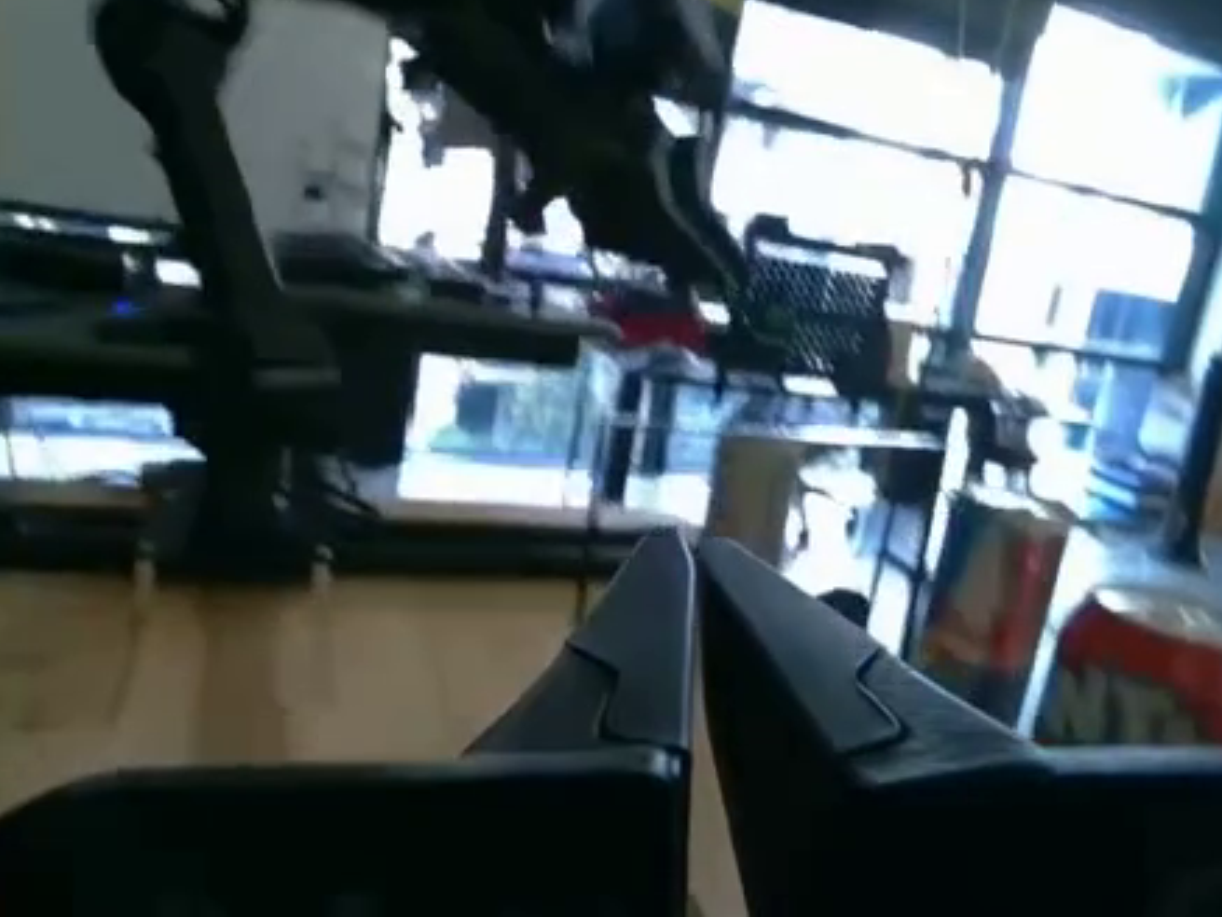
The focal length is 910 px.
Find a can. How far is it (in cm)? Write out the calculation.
Position in the image: (1005, 540)
Opposite edges: (932, 588), (1043, 616)
Span in pixels = sqrt((1043 - 932)^2 + (616 - 588)^2) = 114 px
Actual span: about 4.5 cm
Distance from the camera = focal length * actual span / span in pixels = 910 * 4.5 / 114 = 35.9 cm
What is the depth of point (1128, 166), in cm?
428.3
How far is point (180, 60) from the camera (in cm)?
60.0
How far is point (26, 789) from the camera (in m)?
0.376
